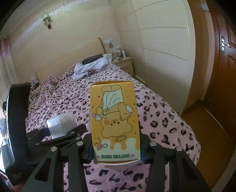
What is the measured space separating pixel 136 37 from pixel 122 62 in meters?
0.592

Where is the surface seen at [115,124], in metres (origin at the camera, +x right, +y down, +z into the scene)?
(0.000, 0.020, 0.081)

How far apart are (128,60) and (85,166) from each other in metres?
1.737

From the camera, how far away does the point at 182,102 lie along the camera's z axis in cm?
81.6

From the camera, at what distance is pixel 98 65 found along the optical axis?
1016 mm

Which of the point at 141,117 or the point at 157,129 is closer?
the point at 157,129

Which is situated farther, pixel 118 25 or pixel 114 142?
pixel 118 25

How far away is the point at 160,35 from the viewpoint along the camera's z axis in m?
0.671

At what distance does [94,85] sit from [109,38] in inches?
78.63

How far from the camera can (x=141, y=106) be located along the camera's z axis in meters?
0.451

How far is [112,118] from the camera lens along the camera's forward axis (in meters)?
0.082

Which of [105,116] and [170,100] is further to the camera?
[170,100]

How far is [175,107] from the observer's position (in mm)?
987

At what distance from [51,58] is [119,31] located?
1.558m

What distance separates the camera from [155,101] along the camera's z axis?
1.521 ft

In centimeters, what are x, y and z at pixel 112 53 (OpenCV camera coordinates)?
(-6.8, -101.3, 172.7)

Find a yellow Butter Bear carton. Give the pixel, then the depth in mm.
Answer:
(115, 118), 82 mm

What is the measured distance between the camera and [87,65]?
1.008 m
